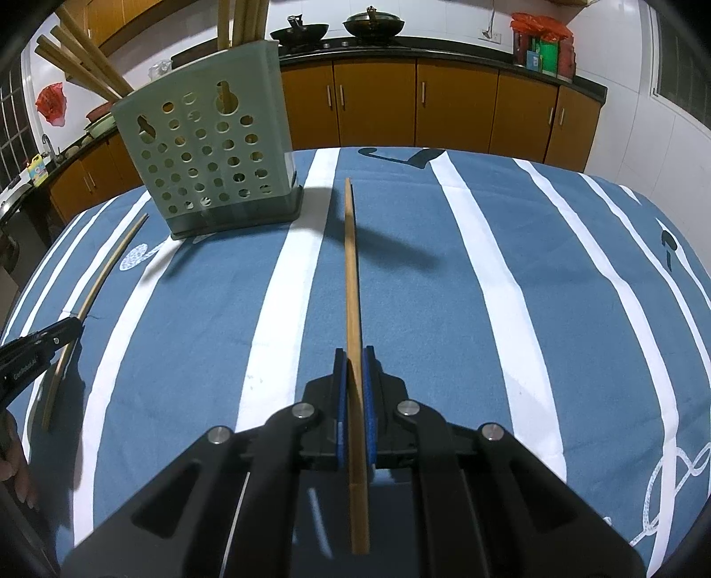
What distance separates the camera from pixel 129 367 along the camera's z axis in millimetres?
130

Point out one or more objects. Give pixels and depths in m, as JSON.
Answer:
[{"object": "pale green perforated utensil holder", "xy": [208, 155], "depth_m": 0.161}]

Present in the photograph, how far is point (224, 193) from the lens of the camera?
188 mm

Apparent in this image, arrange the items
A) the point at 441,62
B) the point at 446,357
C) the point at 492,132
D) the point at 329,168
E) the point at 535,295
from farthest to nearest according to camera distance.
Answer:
the point at 492,132 > the point at 441,62 > the point at 329,168 > the point at 535,295 > the point at 446,357

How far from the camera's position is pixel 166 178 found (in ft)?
0.551

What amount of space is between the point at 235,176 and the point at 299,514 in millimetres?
214

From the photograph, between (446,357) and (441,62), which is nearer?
(446,357)

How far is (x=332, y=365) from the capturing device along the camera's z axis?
0.132 m

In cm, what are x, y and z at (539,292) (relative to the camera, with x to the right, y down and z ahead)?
(12.4, 0.2, 15.2)

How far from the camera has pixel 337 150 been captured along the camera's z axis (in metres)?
0.305

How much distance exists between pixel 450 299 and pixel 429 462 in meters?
0.111

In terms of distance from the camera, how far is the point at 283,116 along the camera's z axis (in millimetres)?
168

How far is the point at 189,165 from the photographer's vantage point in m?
0.163

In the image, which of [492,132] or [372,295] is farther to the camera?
[492,132]

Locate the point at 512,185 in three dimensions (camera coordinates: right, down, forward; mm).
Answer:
(173, -114, 246)

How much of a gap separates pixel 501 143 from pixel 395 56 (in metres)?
0.714

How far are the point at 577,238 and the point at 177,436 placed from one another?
0.338 m

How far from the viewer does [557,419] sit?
0.324 ft
